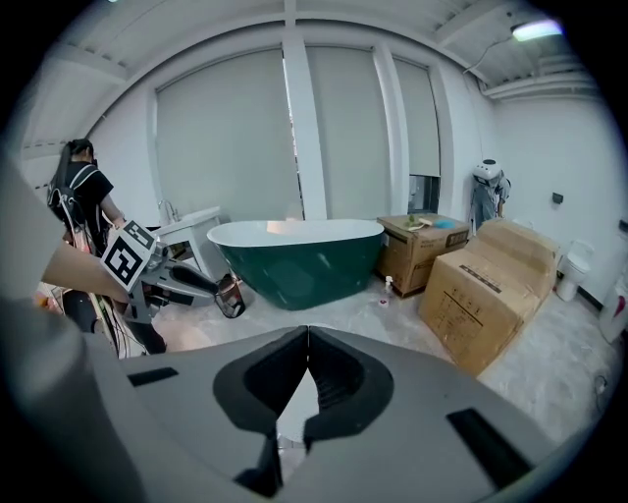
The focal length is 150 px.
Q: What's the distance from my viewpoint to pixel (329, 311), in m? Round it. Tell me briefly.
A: Measured from the camera, pixel (329, 311) is 1.03 metres away.
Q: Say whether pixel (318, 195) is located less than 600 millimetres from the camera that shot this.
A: No
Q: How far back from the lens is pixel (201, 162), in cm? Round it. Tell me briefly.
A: Along the camera's viewing axis, pixel (201, 162) is 113 centimetres out.
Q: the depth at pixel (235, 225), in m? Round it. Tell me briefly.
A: From the viewpoint of this photo, pixel (235, 225) is 1.14 metres away.
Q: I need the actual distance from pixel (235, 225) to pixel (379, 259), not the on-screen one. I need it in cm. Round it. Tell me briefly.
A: distance from pixel (235, 225) to pixel (379, 259) is roughly 127 centimetres
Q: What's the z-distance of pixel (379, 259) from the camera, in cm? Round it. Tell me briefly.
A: Looking through the camera, pixel (379, 259) is about 125 centimetres away.
